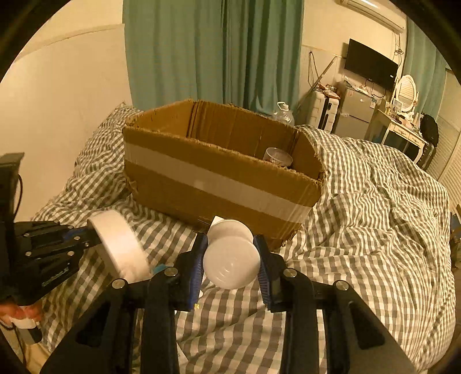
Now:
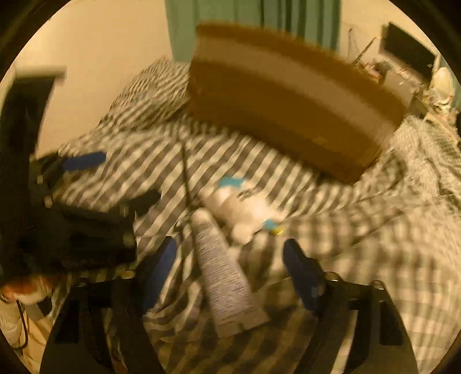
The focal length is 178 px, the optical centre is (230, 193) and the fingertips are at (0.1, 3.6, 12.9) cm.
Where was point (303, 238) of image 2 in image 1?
[212, 311]
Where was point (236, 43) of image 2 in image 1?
[153, 150]
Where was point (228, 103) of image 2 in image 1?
[157, 199]
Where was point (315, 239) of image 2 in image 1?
[222, 311]
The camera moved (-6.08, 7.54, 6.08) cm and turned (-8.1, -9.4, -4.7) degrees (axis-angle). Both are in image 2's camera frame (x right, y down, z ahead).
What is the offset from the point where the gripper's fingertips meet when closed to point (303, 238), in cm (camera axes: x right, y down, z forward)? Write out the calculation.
In image 1: (212, 311)
Lens distortion: too large to triangulate
Estimated depth ≈ 13.7 cm
Right of the camera ≈ 6.1 cm
Down from the camera ≈ 3.8 cm
Offset = (right, down, depth) - fingertips = (6.1, 3.8, 13.7) - (0.1, 3.6, 12.9) = (6.0, 0.2, 0.8) cm
Would closing now pinch that exact spot? no
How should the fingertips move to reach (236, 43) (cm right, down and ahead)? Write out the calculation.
In image 1: (153, 150)
Lens distortion: too large to triangulate
Estimated depth ≈ 14.2 cm
Right of the camera ≈ 0.7 cm
Down from the camera ≈ -16.4 cm
Offset = (right, down, depth) - fingertips = (0.7, -16.4, 14.2) - (0.1, 3.6, 12.9) = (0.6, -20.0, 1.3) cm
Would closing now pinch that exact spot? no
